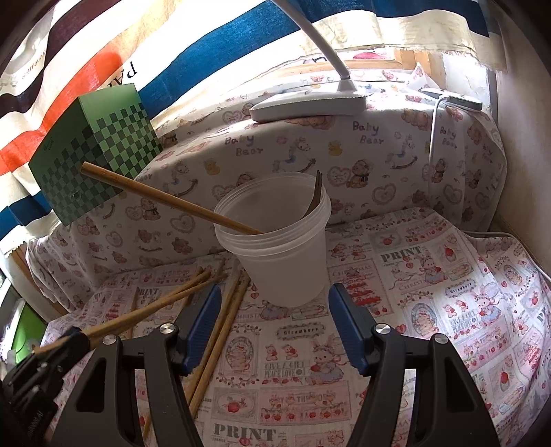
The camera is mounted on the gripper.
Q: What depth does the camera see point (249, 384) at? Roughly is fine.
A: 15 centimeters
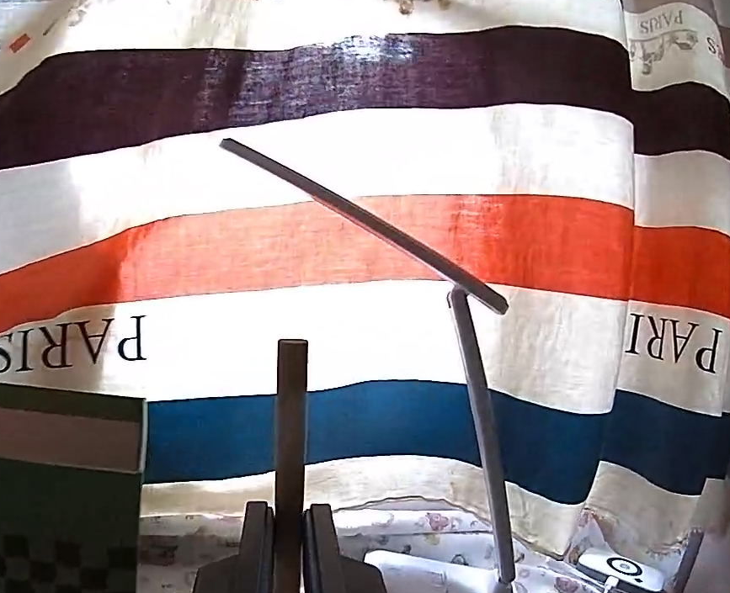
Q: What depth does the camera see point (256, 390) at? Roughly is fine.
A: 37 centimeters
